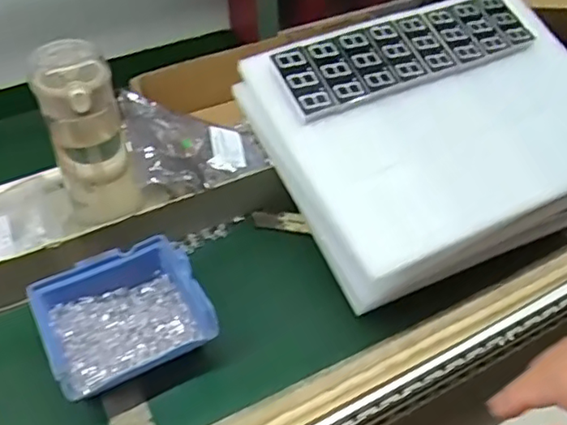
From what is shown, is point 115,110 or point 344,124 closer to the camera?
point 344,124

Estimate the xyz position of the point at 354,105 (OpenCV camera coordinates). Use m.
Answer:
(0.054, -0.081, 0.454)

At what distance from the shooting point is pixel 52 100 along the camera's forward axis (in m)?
0.543

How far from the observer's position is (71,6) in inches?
94.15

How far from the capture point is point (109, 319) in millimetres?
427

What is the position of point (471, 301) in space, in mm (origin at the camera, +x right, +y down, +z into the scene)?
(139, 66, 434)

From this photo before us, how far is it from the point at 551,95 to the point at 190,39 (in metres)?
2.083

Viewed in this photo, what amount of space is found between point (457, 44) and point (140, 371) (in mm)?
364

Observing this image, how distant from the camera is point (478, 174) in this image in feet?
1.458

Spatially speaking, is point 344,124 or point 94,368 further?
point 344,124

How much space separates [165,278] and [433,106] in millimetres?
251

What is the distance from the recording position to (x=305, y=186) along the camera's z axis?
437 mm

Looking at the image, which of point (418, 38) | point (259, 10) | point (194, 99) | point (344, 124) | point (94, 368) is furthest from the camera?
point (259, 10)

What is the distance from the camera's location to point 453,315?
0.426 m

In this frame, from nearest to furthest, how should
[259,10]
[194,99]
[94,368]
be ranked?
1. [94,368]
2. [194,99]
3. [259,10]

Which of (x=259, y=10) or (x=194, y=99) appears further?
(x=259, y=10)

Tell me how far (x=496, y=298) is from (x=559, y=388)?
14.1 cm

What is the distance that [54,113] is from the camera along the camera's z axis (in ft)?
1.831

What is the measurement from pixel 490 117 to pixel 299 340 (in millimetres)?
258

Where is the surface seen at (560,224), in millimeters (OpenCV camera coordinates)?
(230, 10, 485)

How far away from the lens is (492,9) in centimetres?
53.5

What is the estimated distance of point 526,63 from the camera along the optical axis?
0.506m

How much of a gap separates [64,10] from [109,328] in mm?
2279
